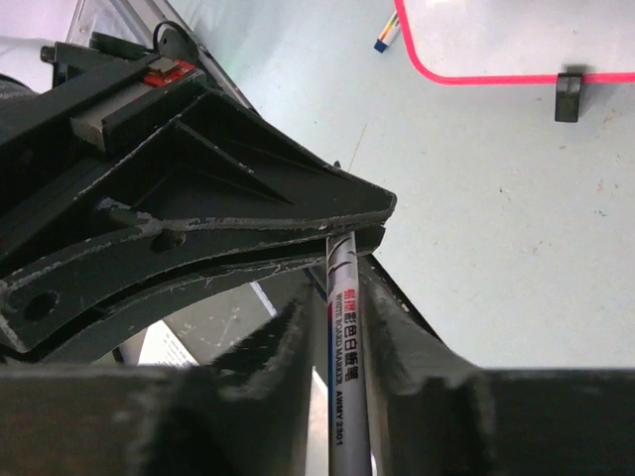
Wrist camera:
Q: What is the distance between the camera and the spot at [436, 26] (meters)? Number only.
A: 0.257
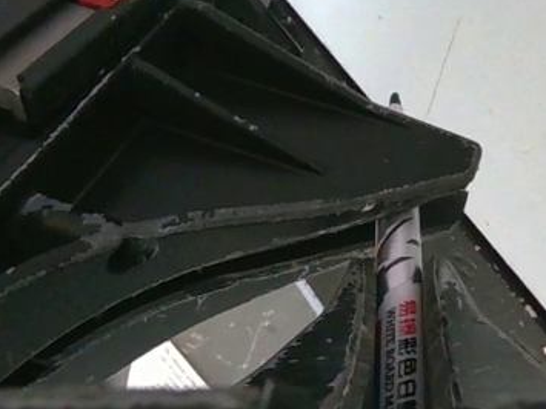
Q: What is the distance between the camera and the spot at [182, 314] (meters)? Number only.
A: 0.149
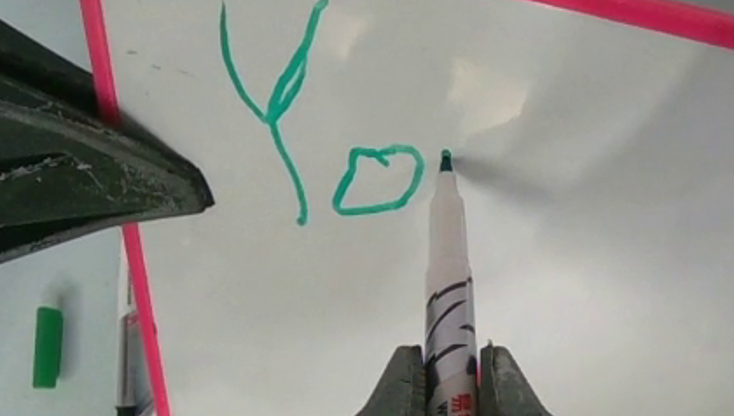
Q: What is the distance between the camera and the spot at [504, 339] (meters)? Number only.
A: 0.209
